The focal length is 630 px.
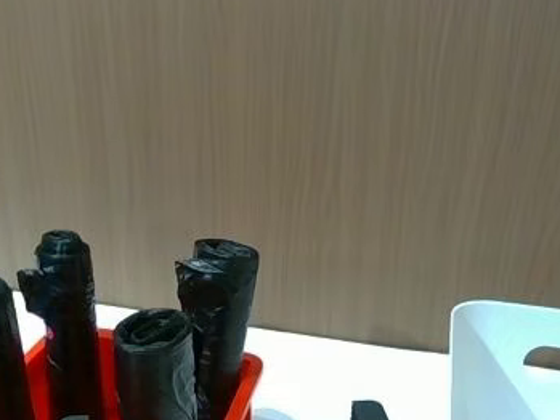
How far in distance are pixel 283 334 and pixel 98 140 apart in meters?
0.275

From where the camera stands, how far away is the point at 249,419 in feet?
1.544

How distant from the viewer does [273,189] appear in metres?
0.610

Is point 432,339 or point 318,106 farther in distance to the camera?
point 432,339

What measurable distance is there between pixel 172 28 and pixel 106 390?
1.073 ft

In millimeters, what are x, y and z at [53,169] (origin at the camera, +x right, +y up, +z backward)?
(-240, 44, -649)

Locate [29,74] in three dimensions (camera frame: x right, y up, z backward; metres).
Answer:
(-0.253, 0.138, -0.618)

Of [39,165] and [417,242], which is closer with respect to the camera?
[417,242]

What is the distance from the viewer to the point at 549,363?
0.613 m

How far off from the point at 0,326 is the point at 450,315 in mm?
420

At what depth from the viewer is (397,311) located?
0.626 meters

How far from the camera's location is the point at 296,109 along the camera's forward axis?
580mm

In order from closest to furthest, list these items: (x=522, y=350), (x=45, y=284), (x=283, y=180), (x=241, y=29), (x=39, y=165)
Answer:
(x=45, y=284)
(x=522, y=350)
(x=241, y=29)
(x=283, y=180)
(x=39, y=165)

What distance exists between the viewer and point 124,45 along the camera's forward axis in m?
0.590

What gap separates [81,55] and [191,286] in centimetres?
30.2

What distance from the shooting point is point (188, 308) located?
1.404 ft

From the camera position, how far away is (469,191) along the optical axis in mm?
575

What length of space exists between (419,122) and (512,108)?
0.241 feet

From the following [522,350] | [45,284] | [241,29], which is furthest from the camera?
[241,29]

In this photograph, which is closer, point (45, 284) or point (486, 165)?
point (45, 284)

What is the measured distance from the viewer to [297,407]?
1.762ft

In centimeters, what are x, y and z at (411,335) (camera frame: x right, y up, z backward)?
(12.7, -12.4, -63.2)

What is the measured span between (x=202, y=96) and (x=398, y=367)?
1.028 ft
